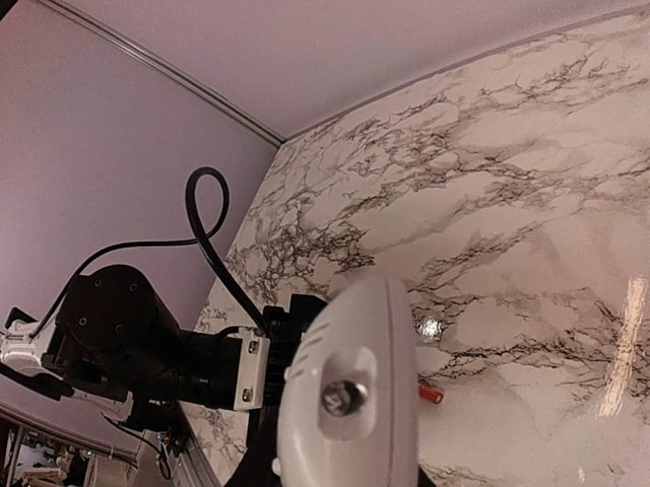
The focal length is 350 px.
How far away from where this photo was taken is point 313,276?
50.1 cm

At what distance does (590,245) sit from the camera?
209 millimetres

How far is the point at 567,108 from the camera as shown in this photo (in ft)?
0.88

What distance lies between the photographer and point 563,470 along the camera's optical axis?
15.2 cm

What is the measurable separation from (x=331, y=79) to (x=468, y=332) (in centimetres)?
57.7

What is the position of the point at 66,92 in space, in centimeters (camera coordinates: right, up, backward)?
(-65.7, 38.9, -69.7)

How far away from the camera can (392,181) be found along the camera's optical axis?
45.6 centimetres

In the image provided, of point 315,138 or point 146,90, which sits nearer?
point 315,138

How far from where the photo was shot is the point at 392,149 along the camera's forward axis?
0.49 meters

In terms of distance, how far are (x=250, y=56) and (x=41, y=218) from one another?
2.084 ft

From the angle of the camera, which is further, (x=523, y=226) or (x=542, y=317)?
(x=523, y=226)

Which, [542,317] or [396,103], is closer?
[542,317]

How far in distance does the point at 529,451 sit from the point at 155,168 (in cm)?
93.1

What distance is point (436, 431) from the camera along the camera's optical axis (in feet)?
0.80

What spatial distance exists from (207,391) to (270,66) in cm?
68.8

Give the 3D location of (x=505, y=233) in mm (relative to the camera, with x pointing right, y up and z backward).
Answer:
(167, 6, -281)

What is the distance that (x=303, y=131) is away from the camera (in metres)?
0.89
